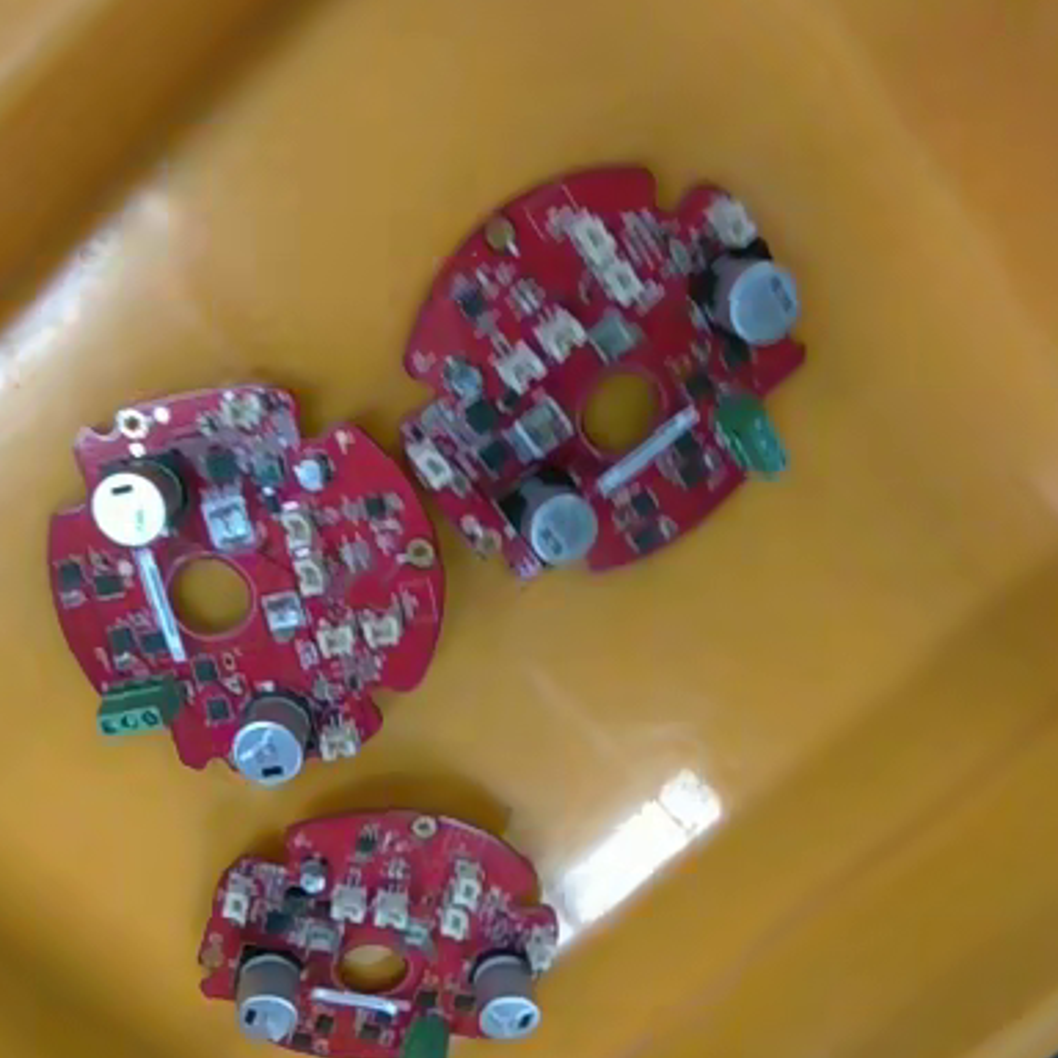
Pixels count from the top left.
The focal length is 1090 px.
Question: What's the minimum gripper opening that fits around the circuit boards?
A) 32.7 cm
B) 17.2 cm
C) 9.0 cm
Answer: C)

